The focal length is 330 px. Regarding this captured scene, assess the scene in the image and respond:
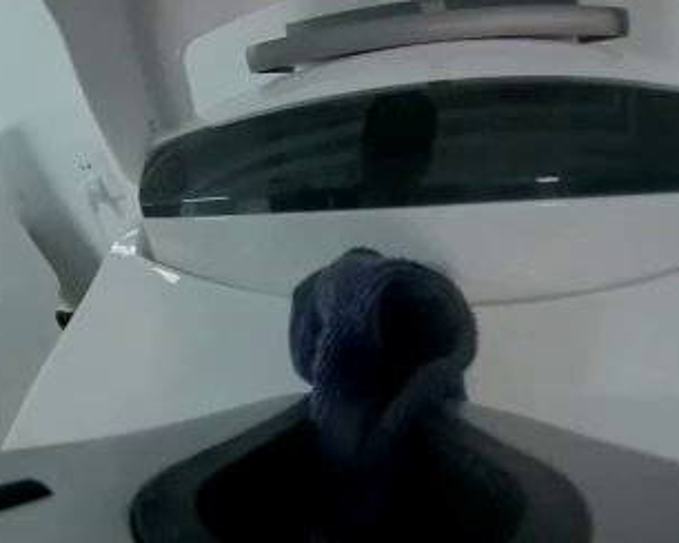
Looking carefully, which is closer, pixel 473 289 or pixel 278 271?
pixel 473 289

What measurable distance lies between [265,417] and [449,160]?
0.103 metres

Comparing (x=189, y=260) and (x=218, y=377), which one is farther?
(x=189, y=260)

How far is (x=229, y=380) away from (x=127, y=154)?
173mm

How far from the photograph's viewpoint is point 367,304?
93 mm

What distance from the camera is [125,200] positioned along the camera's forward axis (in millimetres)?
507

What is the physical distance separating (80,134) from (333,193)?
54.0cm

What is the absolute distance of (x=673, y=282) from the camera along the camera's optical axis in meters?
0.094

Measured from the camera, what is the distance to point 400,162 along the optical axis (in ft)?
0.387

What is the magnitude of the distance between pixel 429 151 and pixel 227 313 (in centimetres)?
11.0

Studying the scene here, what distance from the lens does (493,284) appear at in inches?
4.51

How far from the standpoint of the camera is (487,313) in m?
0.117

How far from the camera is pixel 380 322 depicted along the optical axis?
9.5 cm

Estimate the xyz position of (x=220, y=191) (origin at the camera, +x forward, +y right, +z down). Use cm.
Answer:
(14.6, -5.4, -3.5)

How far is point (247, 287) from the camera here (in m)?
0.151

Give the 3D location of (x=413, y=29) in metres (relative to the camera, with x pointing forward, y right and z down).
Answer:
(0.197, 0.051, -0.170)

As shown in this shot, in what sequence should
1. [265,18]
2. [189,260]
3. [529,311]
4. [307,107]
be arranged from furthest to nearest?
1. [265,18]
2. [189,260]
3. [307,107]
4. [529,311]

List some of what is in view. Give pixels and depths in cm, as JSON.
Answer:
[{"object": "dark strip", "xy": [447, 151], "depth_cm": 11.3}, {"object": "cloth", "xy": [380, 342], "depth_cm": 9.6}]
